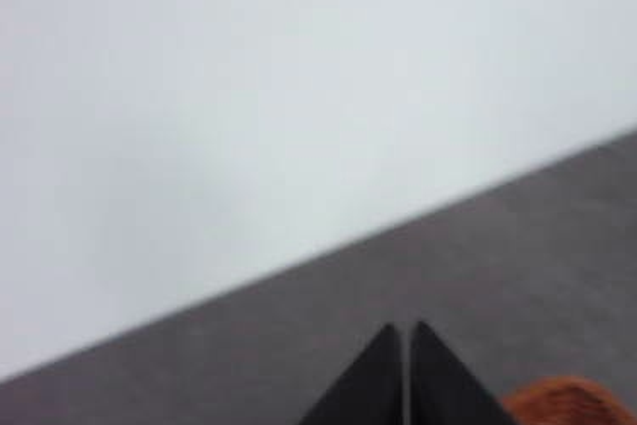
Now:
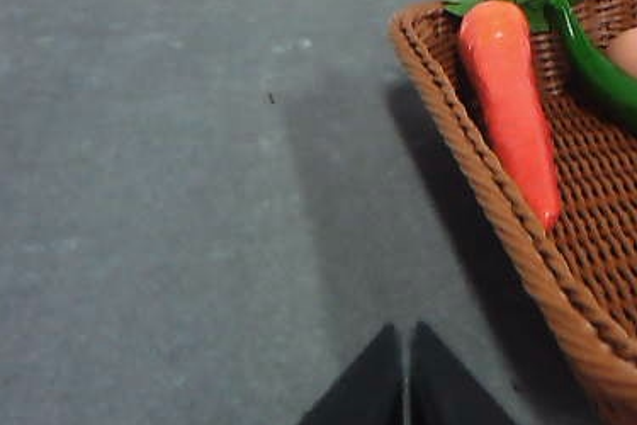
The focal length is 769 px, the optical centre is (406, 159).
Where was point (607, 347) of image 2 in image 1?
out of view
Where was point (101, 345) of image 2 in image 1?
out of view
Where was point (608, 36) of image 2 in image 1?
out of view
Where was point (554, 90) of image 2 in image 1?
out of view
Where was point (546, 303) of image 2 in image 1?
out of view
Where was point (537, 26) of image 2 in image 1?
out of view
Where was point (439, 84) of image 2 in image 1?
out of view
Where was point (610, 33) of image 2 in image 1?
out of view
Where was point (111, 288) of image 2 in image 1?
out of view
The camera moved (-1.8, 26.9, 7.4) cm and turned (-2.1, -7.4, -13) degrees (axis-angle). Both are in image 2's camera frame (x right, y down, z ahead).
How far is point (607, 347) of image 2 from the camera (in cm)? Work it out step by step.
Match in image 1: out of view, so can't triangulate
Estimated depth ≈ 20.9 cm
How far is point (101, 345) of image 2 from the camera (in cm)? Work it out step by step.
Match in image 1: out of view, so can't triangulate
Estimated depth ≈ 30.2 cm
